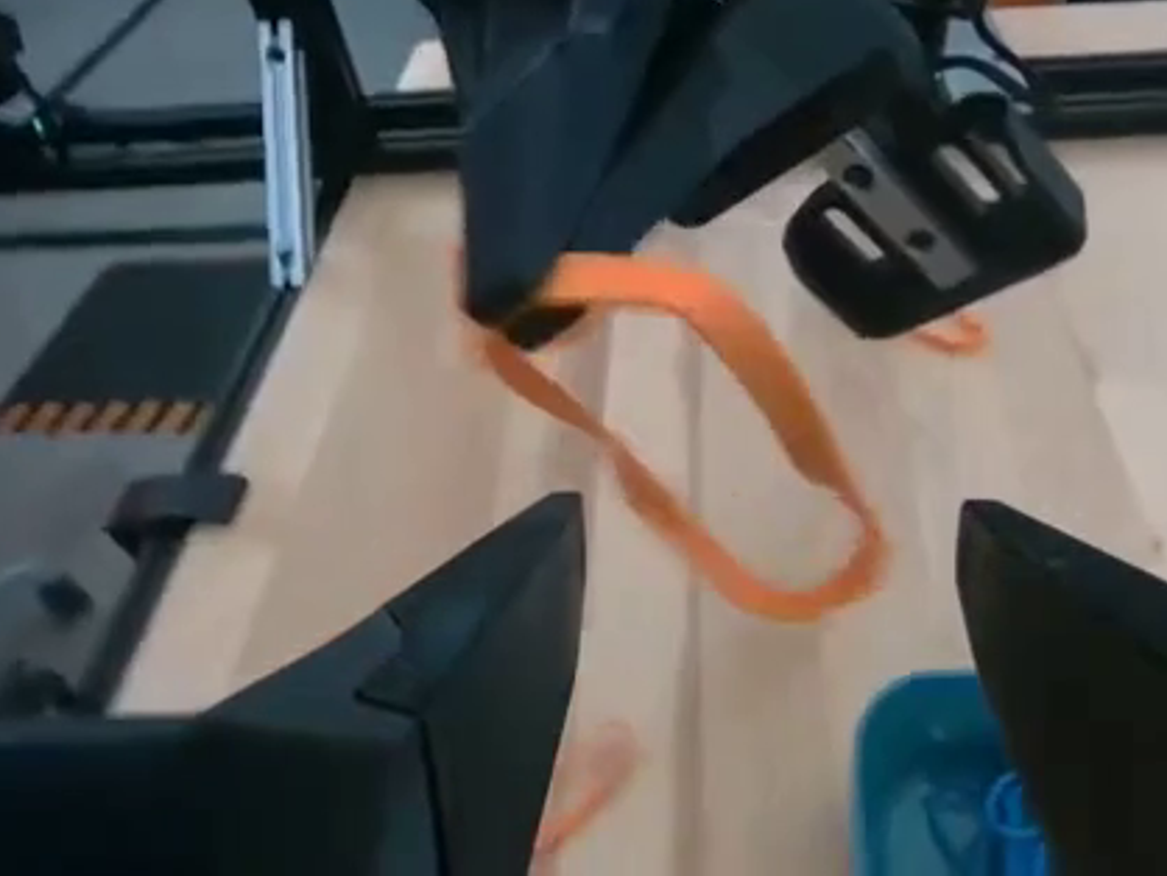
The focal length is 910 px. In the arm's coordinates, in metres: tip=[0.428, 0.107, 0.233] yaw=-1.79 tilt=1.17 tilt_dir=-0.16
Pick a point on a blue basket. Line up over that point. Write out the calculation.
Blue basket: pixel (939, 821)
Spot straight below the gripper: below the picture
Offset right in the picture ≈ 0.042 m
Offset up in the picture ≈ 0.049 m
Picture right, in the arm's axes = (cos(yaw), sin(yaw)) = (cos(-1.79), sin(-1.79)) = (-0.217, -0.976)
Picture up, in the arm's axes = (-sin(yaw), cos(yaw)) = (0.976, -0.217)
Move = offset right · picture right + offset up · picture up = 0.042 · (-0.217, -0.976) + 0.049 · (0.976, -0.217) = (0.039, -0.052) m
Goal = tip + move = (0.428, 0.107) + (0.039, -0.052) = (0.467, 0.055) m
Distance to move = √(0.039² + (-0.052)²) = 0.065 m
Already lined up (within 0.02 m)? 0.065 ≥ 0.02, so no
